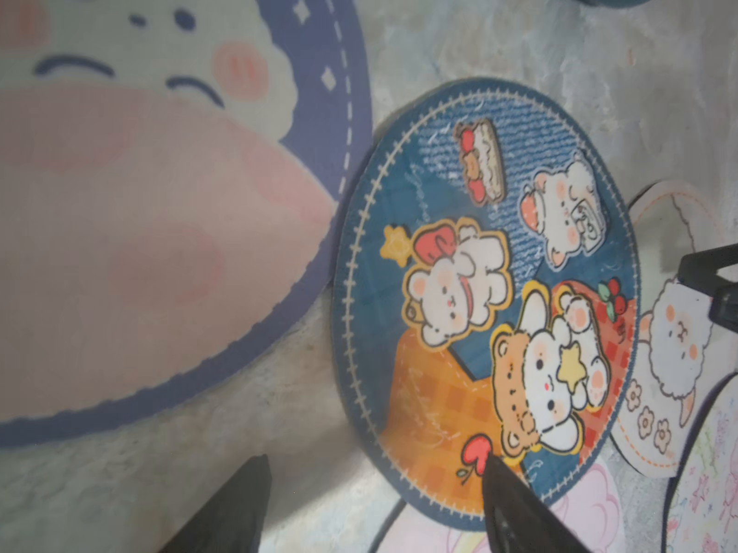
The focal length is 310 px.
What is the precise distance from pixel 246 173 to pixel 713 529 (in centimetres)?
38.1

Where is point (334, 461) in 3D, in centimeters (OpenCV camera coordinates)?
(-1.2, 5.9, 10.4)

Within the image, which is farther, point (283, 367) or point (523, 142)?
point (523, 142)

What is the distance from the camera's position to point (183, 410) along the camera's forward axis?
0.286 ft

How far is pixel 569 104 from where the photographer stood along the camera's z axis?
0.149 meters

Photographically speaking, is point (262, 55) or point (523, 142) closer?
point (262, 55)

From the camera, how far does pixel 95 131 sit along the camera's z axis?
0.080 meters

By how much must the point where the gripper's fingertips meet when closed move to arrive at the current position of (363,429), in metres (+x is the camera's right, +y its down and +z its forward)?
(-0.006, -0.002, 0.014)

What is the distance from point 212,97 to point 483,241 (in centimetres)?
10.5

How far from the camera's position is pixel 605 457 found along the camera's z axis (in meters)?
0.164

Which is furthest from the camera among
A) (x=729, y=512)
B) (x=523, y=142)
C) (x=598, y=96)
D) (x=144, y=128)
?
(x=729, y=512)

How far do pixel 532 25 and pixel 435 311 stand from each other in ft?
0.426

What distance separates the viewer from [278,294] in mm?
97

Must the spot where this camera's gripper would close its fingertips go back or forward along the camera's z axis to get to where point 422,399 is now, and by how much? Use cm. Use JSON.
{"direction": "forward", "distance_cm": 2.4}

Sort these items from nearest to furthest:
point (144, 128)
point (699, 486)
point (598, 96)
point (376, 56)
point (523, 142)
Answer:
point (144, 128) < point (376, 56) < point (523, 142) < point (598, 96) < point (699, 486)

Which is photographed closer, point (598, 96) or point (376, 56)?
point (376, 56)

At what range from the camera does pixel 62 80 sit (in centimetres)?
7.8

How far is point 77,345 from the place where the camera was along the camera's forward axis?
7.9 cm

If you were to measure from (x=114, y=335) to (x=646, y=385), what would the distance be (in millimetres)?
258

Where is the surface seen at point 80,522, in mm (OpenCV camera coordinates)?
(-72, 58, 79)

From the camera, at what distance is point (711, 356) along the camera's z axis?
212 mm

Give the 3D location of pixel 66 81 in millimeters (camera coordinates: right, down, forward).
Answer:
(-72, -44, 78)

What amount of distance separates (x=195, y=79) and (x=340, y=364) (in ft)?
0.292

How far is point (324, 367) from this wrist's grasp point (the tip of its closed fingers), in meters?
0.032

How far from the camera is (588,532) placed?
15.9 centimetres

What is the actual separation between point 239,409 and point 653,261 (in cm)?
23.2

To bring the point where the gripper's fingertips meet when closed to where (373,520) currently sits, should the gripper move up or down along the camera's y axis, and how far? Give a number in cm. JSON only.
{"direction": "down", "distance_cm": 3.0}
